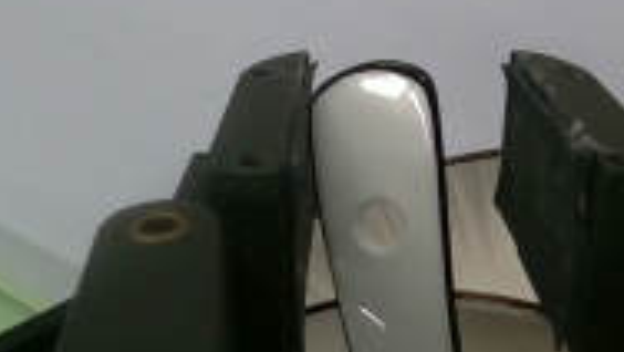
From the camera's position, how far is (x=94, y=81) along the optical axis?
22.0cm

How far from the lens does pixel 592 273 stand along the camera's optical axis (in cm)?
7.8

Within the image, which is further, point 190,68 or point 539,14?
point 190,68

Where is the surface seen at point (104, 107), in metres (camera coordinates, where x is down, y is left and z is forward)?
(-0.020, 0.060, 0.215)

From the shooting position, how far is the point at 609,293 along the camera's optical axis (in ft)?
0.26

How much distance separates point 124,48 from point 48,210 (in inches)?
2.08

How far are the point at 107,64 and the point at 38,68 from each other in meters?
0.03

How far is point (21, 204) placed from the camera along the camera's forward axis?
0.691 feet

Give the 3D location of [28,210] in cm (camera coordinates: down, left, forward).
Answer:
(0.9, 7.9, 20.9)

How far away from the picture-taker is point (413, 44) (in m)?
0.19

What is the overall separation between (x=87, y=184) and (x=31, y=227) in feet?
0.06

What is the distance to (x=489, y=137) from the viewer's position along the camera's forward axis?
0.570 ft

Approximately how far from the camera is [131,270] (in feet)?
0.22

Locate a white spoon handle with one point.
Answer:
(383, 190)

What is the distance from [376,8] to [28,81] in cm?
11.0

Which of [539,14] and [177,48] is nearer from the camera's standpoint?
[539,14]

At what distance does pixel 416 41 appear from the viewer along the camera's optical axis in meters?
0.19
